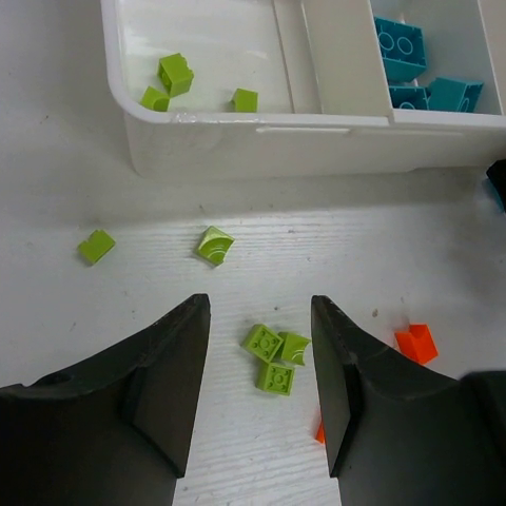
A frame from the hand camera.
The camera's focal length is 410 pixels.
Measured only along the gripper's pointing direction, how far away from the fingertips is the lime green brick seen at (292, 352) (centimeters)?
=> Approximately 2.5 cm
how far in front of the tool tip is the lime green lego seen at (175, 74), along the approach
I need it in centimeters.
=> Approximately 14.0 cm
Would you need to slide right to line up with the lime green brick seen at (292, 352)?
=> Yep
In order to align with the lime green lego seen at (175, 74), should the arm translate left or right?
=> Left
